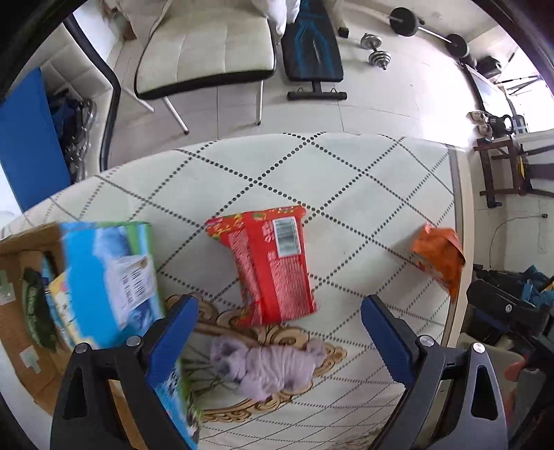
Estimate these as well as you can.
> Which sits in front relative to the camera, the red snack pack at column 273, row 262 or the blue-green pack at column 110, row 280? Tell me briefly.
The nearer one is the blue-green pack.
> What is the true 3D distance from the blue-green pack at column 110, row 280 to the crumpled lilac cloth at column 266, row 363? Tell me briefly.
That's roughly 5.8 inches.
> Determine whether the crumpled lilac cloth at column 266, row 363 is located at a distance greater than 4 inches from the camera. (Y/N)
Y
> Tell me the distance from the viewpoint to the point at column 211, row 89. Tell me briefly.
Its depth is about 32.6 inches.
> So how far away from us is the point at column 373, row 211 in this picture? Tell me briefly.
It's roughly 7.9 inches from the lens.
